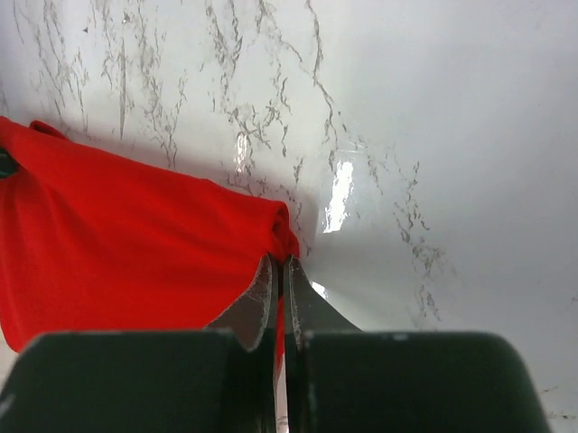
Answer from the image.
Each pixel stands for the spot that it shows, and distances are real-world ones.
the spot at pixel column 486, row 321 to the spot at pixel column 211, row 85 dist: 5.8 inches.
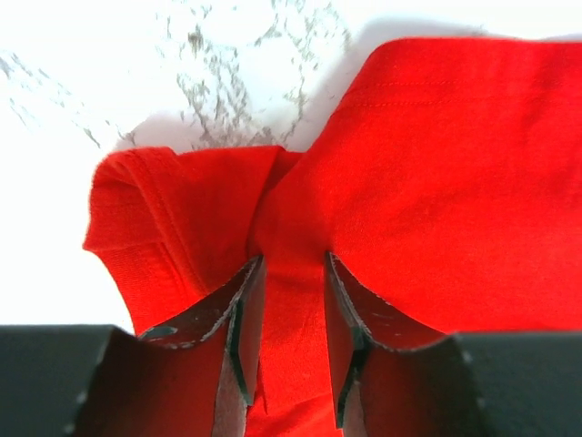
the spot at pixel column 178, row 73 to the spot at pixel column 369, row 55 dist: 2.6 inches.
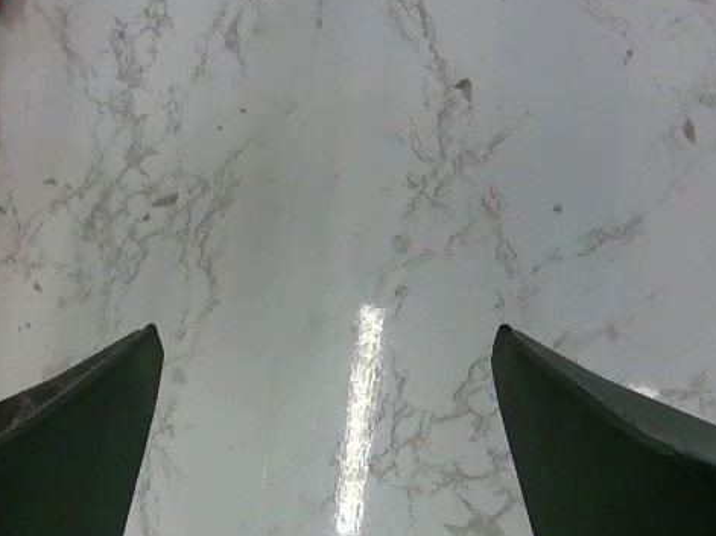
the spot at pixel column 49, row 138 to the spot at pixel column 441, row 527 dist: 17.5 inches.
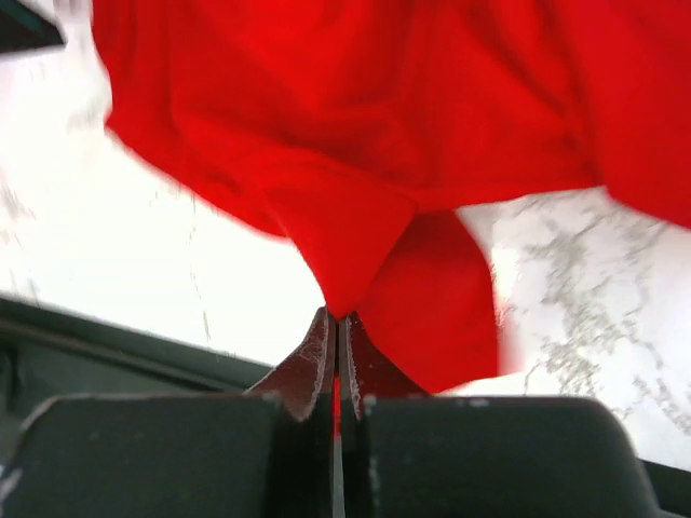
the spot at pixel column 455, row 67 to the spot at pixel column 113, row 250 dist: 10.9 inches.
